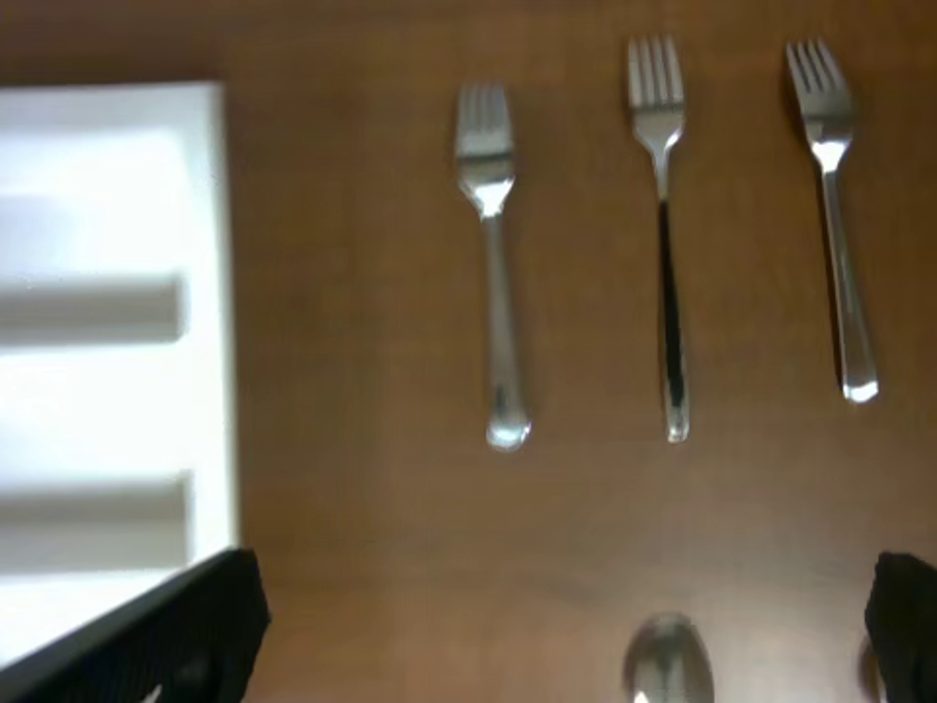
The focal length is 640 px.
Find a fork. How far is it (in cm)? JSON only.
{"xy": [824, 96], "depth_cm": 32.3}
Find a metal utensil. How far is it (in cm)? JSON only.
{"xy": [654, 81], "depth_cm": 32.5}
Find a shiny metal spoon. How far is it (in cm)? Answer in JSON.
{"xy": [664, 657], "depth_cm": 32.7}
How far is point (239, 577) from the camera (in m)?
0.088
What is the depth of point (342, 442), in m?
0.329
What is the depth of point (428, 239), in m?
0.329
